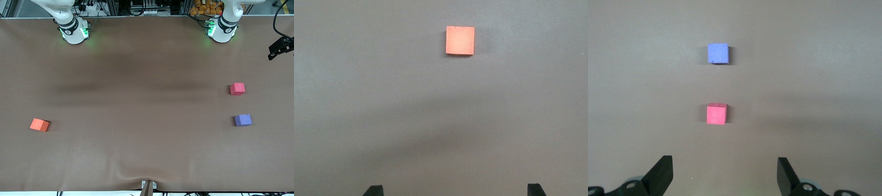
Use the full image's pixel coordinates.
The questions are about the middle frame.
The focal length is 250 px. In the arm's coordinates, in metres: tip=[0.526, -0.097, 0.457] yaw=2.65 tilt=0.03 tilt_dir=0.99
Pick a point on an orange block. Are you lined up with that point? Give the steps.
Orange block: pixel (460, 40)
Spot straight below the gripper: (466, 95)
Gap right in the picture: about -0.011 m
Gap up in the picture: about 0.131 m
Picture right, in the arm's axes = (cos(yaw), sin(yaw)) = (cos(2.65), sin(2.65)) = (-0.882, 0.472)
Picture up, in the arm's axes = (-sin(yaw), cos(yaw)) = (-0.472, -0.882)
Move = gap right * picture right + gap up * picture up = -0.011 * (-0.882, 0.472) + 0.131 * (-0.472, -0.882) = (-0.052, -0.121) m
Goal = tip + move = (0.526, -0.097) + (-0.052, -0.121) = (0.474, -0.218) m
Length of the move = sqrt((-0.052)^2 + (-0.121)^2) = 0.132 m
Lined up (within 0.02 m)? 0.132 >= 0.02, so no
